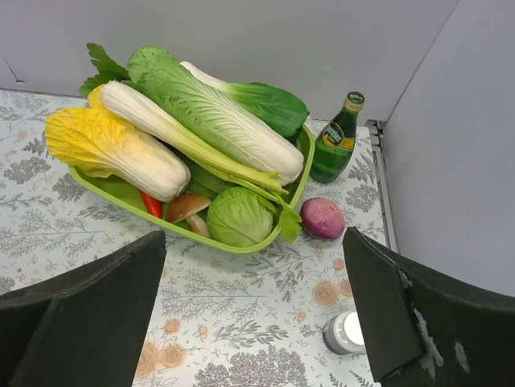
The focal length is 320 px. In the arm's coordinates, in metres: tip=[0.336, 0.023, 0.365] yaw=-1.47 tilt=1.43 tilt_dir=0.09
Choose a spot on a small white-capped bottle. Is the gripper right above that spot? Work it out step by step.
Small white-capped bottle: pixel (342, 334)
Going straight down, the gripper lands at: (238, 341)
Offset right in the image ≈ 0.128 m
Offset up in the image ≈ 0.000 m
Image right, in the arm's axes = (cos(yaw), sin(yaw)) = (cos(-1.47), sin(-1.47)) = (0.101, -0.995)
Image up, in the arm's axes = (-sin(yaw), cos(yaw)) = (0.995, 0.101)
Move = offset right × image right + offset up × image up = 0.128 × (0.101, -0.995) + 0.000 × (0.995, 0.101) = (0.013, -0.127) m
Goal = tip + move = (0.336, 0.023) + (0.013, -0.127) = (0.349, -0.104) m
Distance to move = √(0.013² + (-0.127)²) = 0.128 m
Lined up (within 0.02 m)? 0.128 ≥ 0.02, so no
